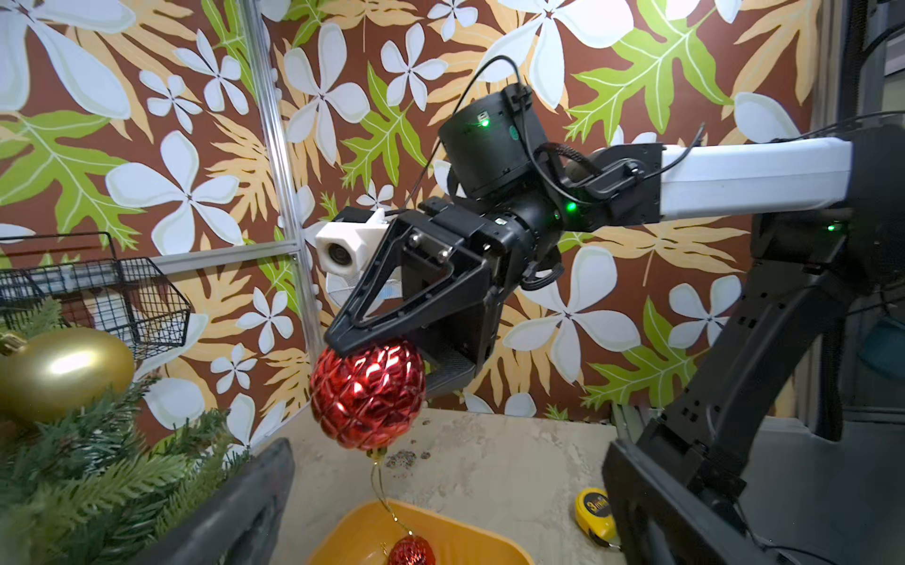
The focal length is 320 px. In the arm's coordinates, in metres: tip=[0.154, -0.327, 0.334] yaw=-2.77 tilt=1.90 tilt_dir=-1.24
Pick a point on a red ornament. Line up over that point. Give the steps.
Red ornament: at (366, 393)
Where the gripper would land: below the image
Gap right in the image ~ -0.035 m
Gap up in the image ~ 0.039 m
Image right, in the arm's axes = (cos(yaw), sin(yaw)) = (cos(-2.77), sin(-2.77)) = (-0.932, -0.363)
Image up, in the arm's axes = (-sin(yaw), cos(yaw)) = (0.363, -0.932)
Move = gap right * image right + gap up * image up = -0.035 * (-0.932, -0.363) + 0.039 * (0.363, -0.932) = (0.047, -0.024) m
Goal = tip + move = (0.154, -0.327) + (0.047, -0.024) = (0.201, -0.351) m
Length of the move = sqrt(0.047**2 + (-0.024)**2) = 0.053 m
Already lined up (within 0.02 m)? 0.053 >= 0.02, so no
